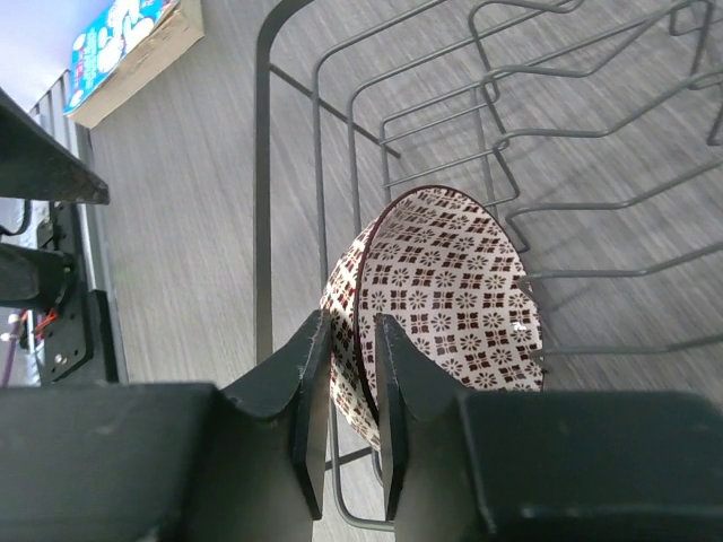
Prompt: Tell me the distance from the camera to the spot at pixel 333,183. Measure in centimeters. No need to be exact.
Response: 32

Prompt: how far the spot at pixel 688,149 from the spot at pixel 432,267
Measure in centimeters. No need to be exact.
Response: 14

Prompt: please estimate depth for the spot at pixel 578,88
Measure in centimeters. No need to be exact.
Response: 25

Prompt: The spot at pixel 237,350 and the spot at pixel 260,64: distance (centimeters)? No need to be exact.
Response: 21

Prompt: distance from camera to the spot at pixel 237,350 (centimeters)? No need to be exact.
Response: 33

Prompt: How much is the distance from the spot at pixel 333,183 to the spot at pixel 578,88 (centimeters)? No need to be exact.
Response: 17

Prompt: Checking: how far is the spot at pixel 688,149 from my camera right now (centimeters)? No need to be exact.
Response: 21

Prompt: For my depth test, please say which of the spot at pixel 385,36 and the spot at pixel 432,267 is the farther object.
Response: spot at pixel 385,36

